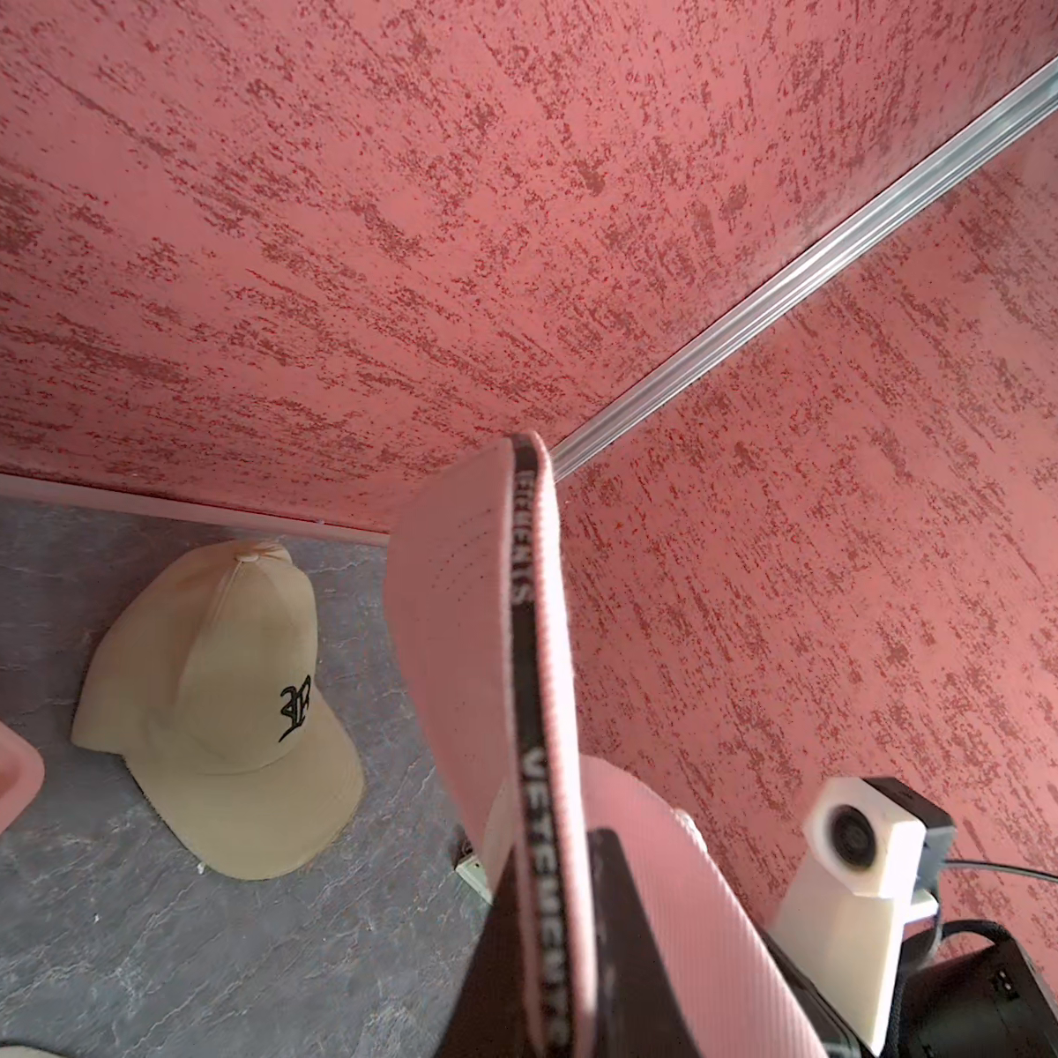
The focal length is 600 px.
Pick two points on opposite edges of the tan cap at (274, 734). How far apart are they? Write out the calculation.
Real span ≈ 23.4 cm
Endpoints: (132, 603), (356, 809)
Apparent span = √((356 − 132)² + (809 − 603)²) = 304 px
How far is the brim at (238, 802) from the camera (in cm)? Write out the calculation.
Real span ≈ 15.2 cm
Endpoints: (169, 826), (359, 760)
Apparent span = √((359 − 169)² + (826 − 760)²) = 201 px
Distance from the camera = focal length × real span / apparent span = 600 × 15.2 / 201 = 45.4 cm
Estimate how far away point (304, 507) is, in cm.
70.1
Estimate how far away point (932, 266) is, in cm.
71.3
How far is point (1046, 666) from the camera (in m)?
0.623
